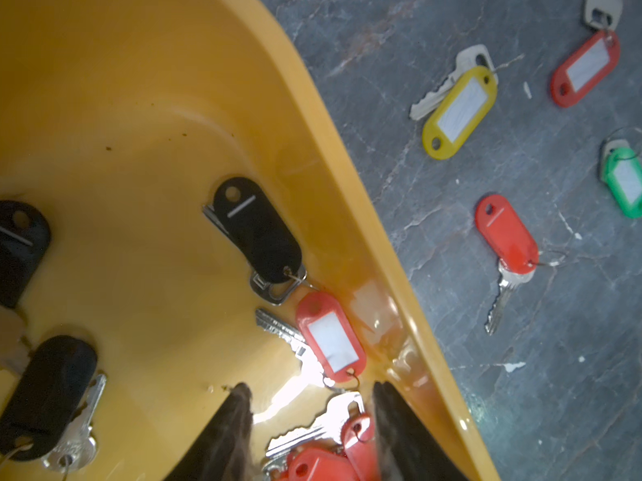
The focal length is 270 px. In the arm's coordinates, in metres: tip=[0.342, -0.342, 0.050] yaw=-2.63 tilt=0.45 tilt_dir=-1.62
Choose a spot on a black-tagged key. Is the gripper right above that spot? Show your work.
Black-tagged key: at (42, 407)
Going straight down, the gripper lands at: (293, 344)
Gap right in the picture ≈ -0.099 m
Gap up in the picture ≈ -0.010 m
Picture right, in the arm's axes = (cos(yaw), sin(yaw)) = (cos(-2.63), sin(-2.63)) = (-0.872, -0.490)
Picture up, in the arm's axes = (-sin(yaw), cos(yaw)) = (0.490, -0.872)
Move = gap right × picture right + gap up × picture up = -0.099 × (-0.872, -0.490) + (-0.010) × (0.490, -0.872) = (0.081, 0.057) m
Target = tip + move = (0.342, -0.342) + (0.081, 0.057) = (0.423, -0.285) m
Length of the move = √(0.081² + 0.057²) = 0.099 m
Lined up (within 0.02 m)? 0.099 ≥ 0.02, so no
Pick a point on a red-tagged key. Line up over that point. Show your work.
Red-tagged key: at (587, 66)
Going straight down, the gripper lands at: (293, 344)
Gap right in the picture ≈ 0.169 m
Gap up in the picture ≈ 0.136 m
Picture right, in the arm's axes = (cos(yaw), sin(yaw)) = (cos(-2.63), sin(-2.63)) = (-0.872, -0.490)
Picture up, in the arm's axes = (-sin(yaw), cos(yaw)) = (0.490, -0.872)
Move = gap right × picture right + gap up × picture up = 0.169 × (-0.872, -0.490) + 0.136 × (0.490, -0.872) = (-0.081, -0.201) m
Target = tip + move = (0.342, -0.342) + (-0.081, -0.201) = (0.261, -0.543) m
Length of the move = √((-0.081)² + (-0.201)²) = 0.217 m
Lined up already (within 0.02 m)? 0.217 ≥ 0.02, so no
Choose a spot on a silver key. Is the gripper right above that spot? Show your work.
Silver key: at (511, 280)
Going straight down, the gripper lands at: (293, 344)
Gap right in the picture ≈ 0.129 m
Gap up in the picture ≈ 0.022 m
Picture right, in the arm's axes = (cos(yaw), sin(yaw)) = (cos(-2.63), sin(-2.63)) = (-0.872, -0.490)
Picture up, in the arm's axes = (-sin(yaw), cos(yaw)) = (0.490, -0.872)
Move = gap right × picture right + gap up × picture up = 0.129 × (-0.872, -0.490) + 0.022 × (0.490, -0.872) = (-0.102, -0.082) m
Target = tip + move = (0.342, -0.342) + (-0.102, -0.082) = (0.240, -0.424) m
Length of the move = √((-0.102)² + (-0.082)²) = 0.131 m
Lined up (within 0.02 m)? 0.131 ≥ 0.02, so no
